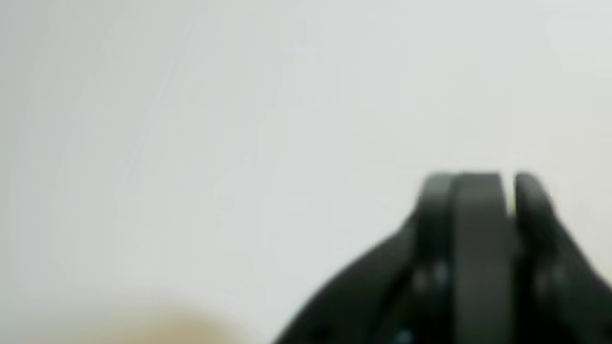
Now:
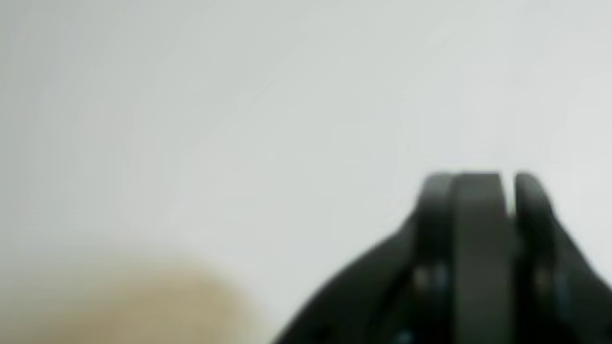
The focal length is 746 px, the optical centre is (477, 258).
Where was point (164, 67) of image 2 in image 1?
out of view
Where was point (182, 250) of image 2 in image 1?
out of view
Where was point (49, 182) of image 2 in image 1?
out of view
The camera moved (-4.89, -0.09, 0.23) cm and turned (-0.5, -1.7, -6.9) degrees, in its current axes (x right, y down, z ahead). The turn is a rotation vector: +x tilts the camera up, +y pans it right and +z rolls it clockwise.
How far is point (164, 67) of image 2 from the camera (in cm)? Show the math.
Same point in image 1: out of view, so can't triangulate
Depth ≈ 17.8 cm
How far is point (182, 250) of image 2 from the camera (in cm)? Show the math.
Same point in image 1: out of view, so can't triangulate
Depth ≈ 17.2 cm
